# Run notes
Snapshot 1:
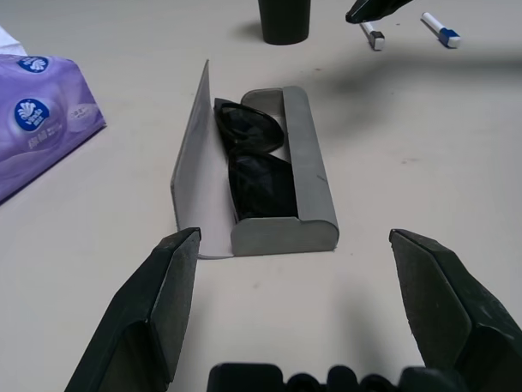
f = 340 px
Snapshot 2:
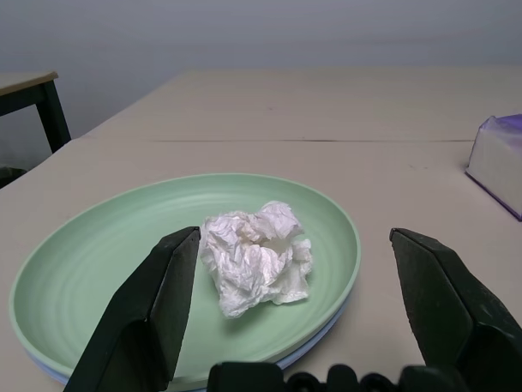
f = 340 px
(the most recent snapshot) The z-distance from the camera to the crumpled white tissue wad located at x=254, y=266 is 15.4 centimeters.
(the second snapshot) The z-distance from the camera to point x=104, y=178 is 35.7 centimeters.
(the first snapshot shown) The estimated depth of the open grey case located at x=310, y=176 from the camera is 19.3 centimeters.
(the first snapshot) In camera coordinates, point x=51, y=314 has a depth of 17.0 centimeters.
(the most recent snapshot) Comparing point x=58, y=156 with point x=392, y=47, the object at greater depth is point x=392, y=47.
